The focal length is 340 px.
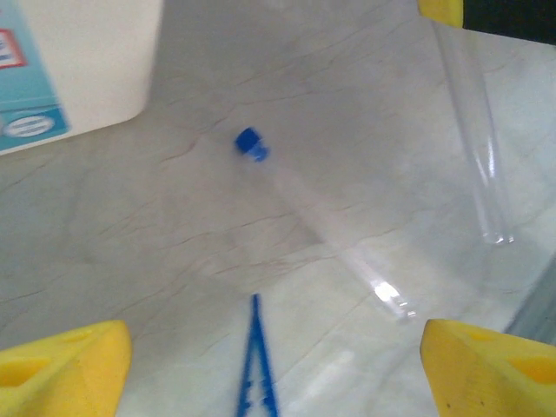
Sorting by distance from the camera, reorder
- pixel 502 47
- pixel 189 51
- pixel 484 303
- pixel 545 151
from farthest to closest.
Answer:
pixel 502 47, pixel 545 151, pixel 484 303, pixel 189 51

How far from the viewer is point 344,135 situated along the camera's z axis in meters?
0.255

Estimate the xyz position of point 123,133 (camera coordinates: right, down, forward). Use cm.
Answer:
(-8.8, -4.5, 20.0)

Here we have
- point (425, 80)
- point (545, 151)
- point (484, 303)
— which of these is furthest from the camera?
point (545, 151)

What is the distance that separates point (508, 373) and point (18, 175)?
21.5 centimetres

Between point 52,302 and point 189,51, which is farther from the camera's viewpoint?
point 189,51

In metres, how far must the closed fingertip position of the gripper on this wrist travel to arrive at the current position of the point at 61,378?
0.050

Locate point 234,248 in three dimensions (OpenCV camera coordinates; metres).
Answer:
(-0.023, 0.023, 0.203)

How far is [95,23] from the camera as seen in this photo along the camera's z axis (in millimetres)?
117

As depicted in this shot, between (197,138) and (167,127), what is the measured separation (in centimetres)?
1.9

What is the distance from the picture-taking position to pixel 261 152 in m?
0.216

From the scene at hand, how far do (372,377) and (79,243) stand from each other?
0.185m

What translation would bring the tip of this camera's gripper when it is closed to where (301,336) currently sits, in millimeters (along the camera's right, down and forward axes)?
(16, 40, 108)

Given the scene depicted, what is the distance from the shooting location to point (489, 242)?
27.3 centimetres

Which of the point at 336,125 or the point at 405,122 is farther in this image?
the point at 405,122

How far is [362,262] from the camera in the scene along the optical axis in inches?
9.00

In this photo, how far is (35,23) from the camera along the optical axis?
106mm

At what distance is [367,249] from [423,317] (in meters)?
0.061

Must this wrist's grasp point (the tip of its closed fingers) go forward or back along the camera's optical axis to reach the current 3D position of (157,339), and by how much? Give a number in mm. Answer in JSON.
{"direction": "forward", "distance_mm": 83}

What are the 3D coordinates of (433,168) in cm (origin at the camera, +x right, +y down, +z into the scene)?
(13.0, -3.4, 27.6)

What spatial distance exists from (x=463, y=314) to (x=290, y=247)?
14.0 centimetres

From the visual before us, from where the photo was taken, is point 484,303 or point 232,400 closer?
point 232,400

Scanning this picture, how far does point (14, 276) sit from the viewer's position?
163 millimetres

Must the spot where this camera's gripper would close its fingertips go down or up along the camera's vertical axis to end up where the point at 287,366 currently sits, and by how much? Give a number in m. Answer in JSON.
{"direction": "down", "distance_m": 0.054}

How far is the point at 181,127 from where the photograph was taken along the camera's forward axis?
21.4 centimetres

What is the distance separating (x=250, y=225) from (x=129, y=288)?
7.7 centimetres

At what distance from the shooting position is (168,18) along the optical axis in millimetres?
234
